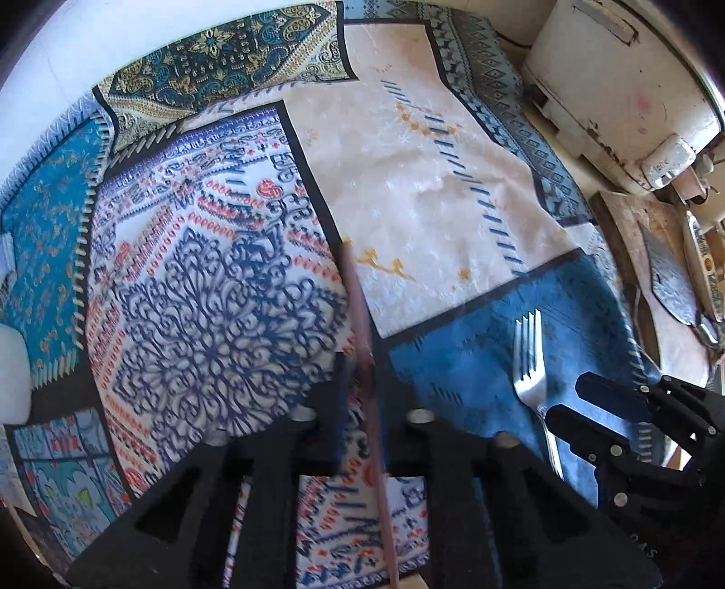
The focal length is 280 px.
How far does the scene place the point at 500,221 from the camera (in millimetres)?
164

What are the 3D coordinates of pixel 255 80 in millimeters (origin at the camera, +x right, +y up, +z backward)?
(-99, 194, -186)

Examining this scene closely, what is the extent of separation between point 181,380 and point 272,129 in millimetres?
171

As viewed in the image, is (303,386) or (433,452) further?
(303,386)

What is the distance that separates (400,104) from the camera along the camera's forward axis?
0.174m

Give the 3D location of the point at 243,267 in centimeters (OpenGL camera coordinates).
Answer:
(-6.2, 1.3, -13.4)

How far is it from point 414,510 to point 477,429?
0.178 ft

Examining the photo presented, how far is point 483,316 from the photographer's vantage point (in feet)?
0.471

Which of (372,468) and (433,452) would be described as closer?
(433,452)

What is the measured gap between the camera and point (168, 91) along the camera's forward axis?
0.159m

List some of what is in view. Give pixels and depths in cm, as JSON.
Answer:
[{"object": "patchwork cloth", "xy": [431, 181], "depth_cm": 16.5}, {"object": "thin pinkish chopstick", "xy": [358, 308], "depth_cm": 13.5}]

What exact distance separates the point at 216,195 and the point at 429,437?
6.49 inches

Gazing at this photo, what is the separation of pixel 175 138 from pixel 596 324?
34.9 centimetres

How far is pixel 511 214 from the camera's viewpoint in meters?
0.166

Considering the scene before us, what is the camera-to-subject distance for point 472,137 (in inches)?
7.04

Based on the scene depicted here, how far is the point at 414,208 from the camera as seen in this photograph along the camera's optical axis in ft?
0.514

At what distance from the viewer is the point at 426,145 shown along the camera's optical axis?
17.7 centimetres

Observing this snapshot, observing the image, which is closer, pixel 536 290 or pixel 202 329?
pixel 202 329
